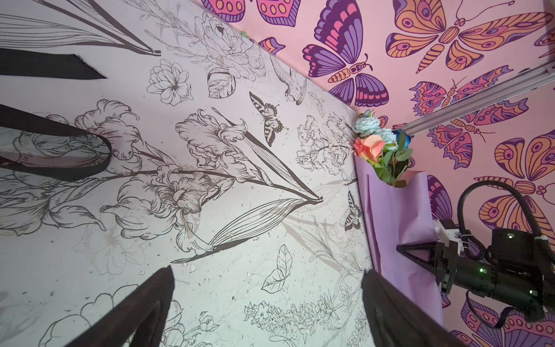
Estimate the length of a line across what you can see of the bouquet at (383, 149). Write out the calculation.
Actual span ≈ 17.5 cm
Endpoints: (353, 130), (408, 166)
Apparent span = √((408 − 353)² + (166 − 130)²) = 66 px
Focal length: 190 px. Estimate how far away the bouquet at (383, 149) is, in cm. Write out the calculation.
Distance from the camera = focal length × actual span / apparent span = 190 × 17.5 / 66 = 50.4 cm
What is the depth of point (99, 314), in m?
0.16
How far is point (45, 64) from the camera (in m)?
0.19
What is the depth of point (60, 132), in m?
0.18
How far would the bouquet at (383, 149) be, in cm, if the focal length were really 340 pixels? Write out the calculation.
Distance from the camera = focal length × actual span / apparent span = 340 × 17.5 / 66 = 90.2 cm
